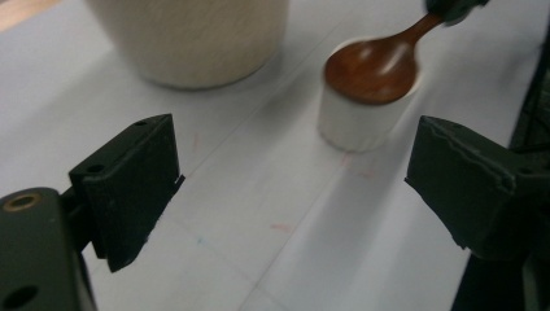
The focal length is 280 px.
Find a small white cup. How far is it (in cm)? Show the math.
Position in the image: (353, 122)
Endpoints: (318, 122), (409, 106)
Size in pixels = sqrt((409 - 318)^2 + (122 - 106)^2) = 92 px
Physical size: about 6.8 cm
Depth = focal length * physical size / size in pixels = 280 * 6.8 / 92 = 20.7 cm
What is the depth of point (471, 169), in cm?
7.1
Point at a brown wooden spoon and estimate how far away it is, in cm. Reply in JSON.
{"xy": [375, 69], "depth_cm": 19.1}
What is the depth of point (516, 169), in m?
0.063
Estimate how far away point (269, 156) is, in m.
0.234
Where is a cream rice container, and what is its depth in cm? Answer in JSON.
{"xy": [195, 39], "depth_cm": 20.1}
